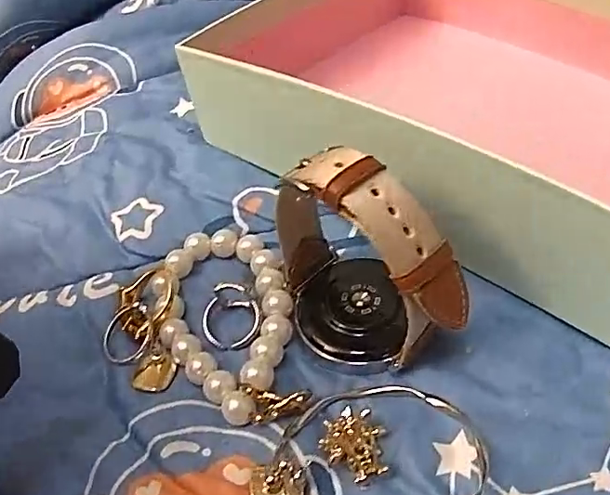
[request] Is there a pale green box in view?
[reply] yep
